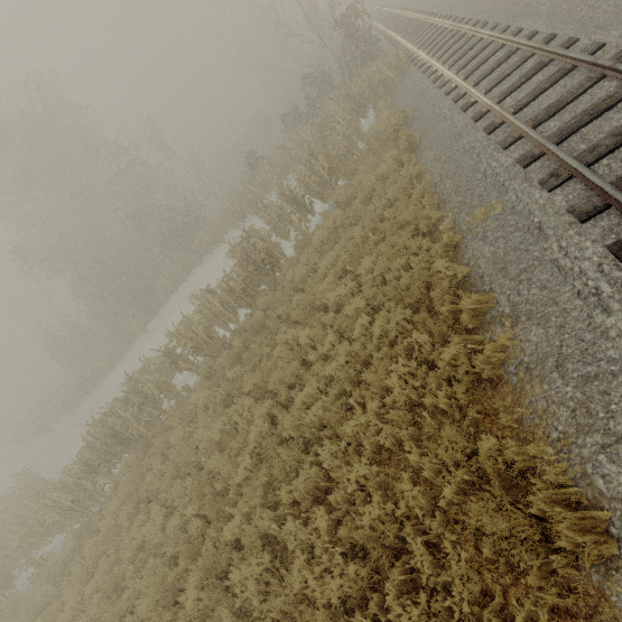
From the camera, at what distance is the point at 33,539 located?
51.5 feet

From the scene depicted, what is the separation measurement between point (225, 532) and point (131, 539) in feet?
15.6

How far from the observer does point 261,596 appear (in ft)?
18.6

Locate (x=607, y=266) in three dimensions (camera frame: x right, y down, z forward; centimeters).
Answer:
(368, -56, 423)

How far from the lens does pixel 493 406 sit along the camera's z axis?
4.98 m

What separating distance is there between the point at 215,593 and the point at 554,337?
22.9 ft

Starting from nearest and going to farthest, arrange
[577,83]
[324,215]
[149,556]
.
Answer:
[577,83]
[149,556]
[324,215]

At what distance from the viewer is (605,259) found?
4.29m

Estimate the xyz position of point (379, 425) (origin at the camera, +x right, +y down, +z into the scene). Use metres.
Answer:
(1.15, 1.89, 5.98)

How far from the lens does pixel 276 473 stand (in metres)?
6.86

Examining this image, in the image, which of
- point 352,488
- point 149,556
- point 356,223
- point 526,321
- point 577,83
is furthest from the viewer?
point 356,223

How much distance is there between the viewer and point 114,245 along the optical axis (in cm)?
3314

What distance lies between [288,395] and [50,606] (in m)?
10.1

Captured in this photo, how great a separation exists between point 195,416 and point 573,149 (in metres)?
11.9

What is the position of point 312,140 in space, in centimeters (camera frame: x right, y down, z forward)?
(12, -1059, 2184)

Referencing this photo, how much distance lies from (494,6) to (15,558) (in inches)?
1209

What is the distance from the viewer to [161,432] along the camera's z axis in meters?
13.1

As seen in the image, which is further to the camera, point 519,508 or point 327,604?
point 327,604

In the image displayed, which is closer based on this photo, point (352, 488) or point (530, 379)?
point (530, 379)

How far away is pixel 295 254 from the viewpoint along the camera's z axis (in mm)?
14867

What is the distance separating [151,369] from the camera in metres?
15.9

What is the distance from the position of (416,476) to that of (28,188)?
109 ft

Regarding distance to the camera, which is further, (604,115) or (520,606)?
(604,115)
